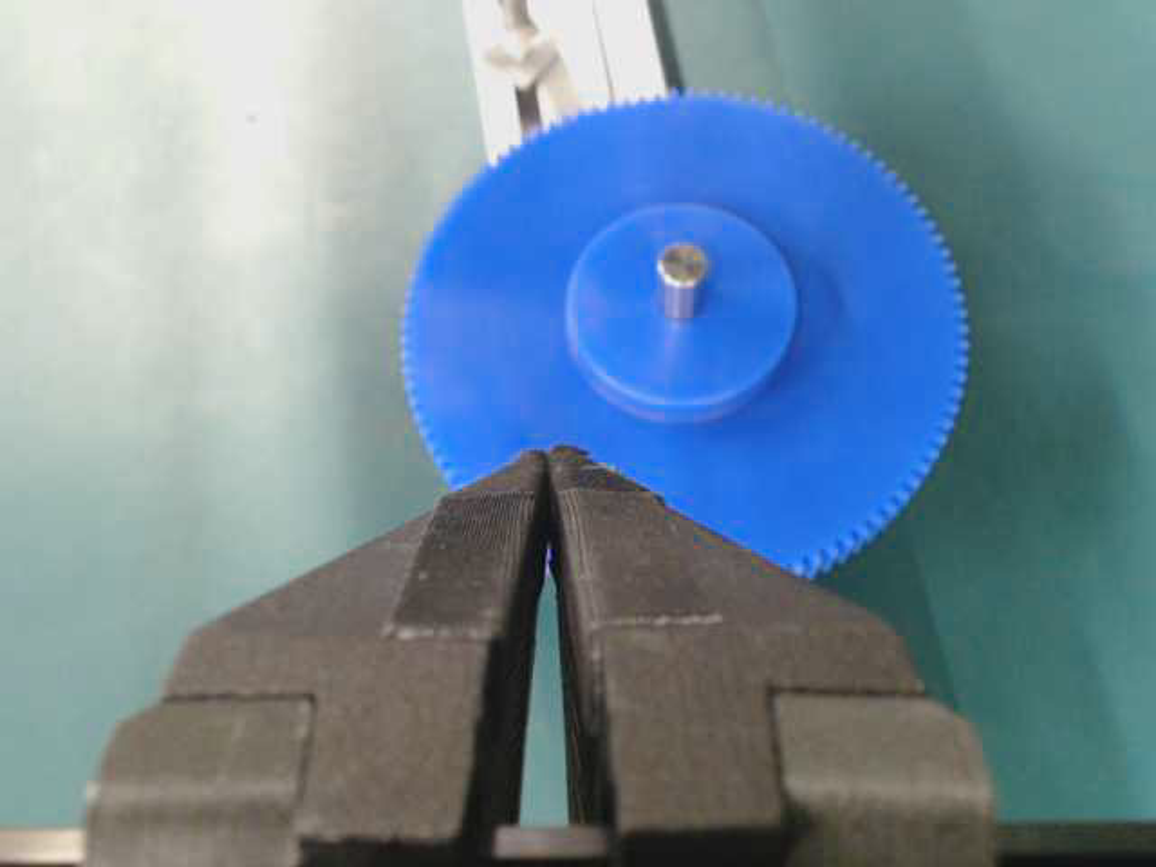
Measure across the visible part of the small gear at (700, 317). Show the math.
Actual size ≈ 14.4 cm
Opposite edges: (424, 248), (964, 384)
Size in pixels = √((964 − 424)² + (384 − 248)²) = 557 px
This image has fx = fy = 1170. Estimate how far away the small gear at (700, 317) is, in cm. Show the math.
Distance from the camera = focal length × actual size / size in pixels = 1170 × 14.4 / 557 = 30.2 cm
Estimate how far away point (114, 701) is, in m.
0.33
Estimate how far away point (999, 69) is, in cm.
38.9
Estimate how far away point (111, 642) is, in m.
0.33
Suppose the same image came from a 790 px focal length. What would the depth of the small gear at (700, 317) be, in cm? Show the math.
Distance from the camera = focal length × actual size / size in pixels = 790 × 14.4 / 557 = 20.4 cm
